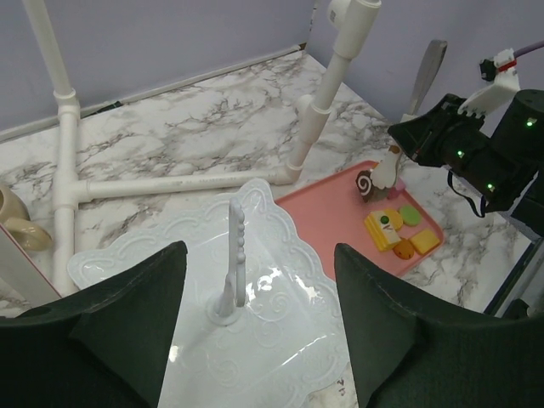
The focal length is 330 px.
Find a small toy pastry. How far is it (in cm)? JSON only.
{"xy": [384, 235], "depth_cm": 56.1}
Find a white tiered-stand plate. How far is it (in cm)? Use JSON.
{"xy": [284, 350], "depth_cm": 20.6}
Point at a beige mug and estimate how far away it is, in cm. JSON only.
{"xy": [29, 234], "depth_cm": 39.6}
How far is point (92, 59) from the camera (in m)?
0.564
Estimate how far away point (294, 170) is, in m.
0.584
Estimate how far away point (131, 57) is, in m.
0.611
